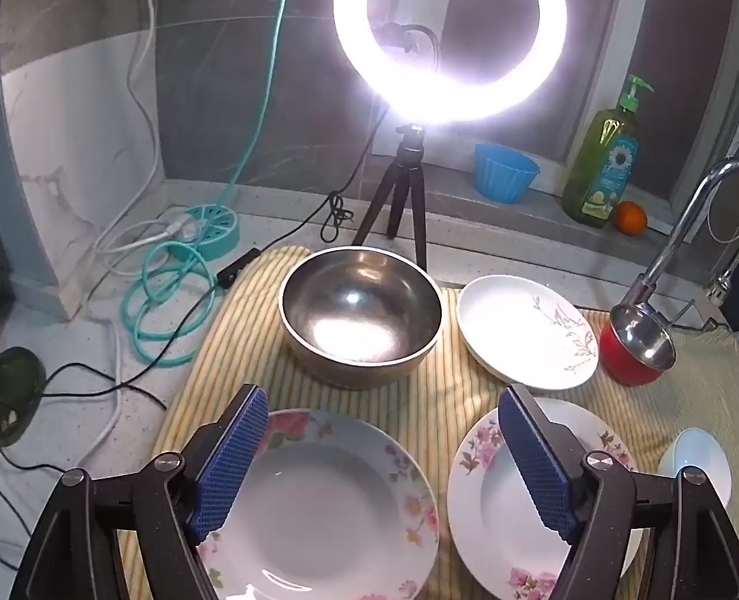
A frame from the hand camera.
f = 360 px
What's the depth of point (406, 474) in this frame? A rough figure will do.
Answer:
Approximately 9 in.
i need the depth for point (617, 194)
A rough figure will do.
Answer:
Approximately 19 in.
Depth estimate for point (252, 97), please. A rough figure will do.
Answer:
Approximately 17 in.
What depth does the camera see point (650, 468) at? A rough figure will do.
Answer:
Approximately 10 in.
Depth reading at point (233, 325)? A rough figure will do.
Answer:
Approximately 14 in.
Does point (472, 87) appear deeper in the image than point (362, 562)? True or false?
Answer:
True.
